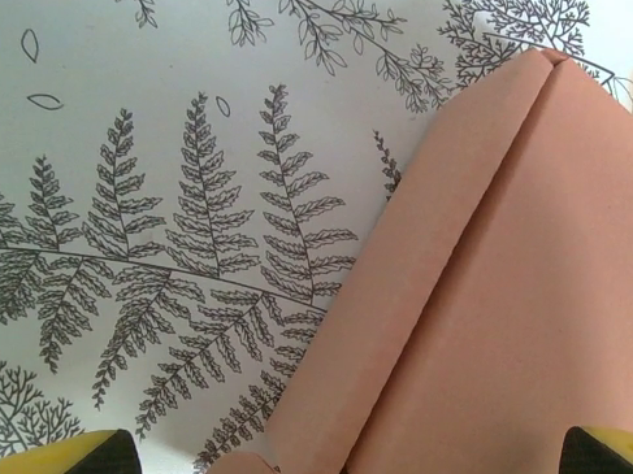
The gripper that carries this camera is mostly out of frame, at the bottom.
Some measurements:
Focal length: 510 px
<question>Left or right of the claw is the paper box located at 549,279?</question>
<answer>right</answer>
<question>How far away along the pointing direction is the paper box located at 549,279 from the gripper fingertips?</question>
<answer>2.4 cm</answer>
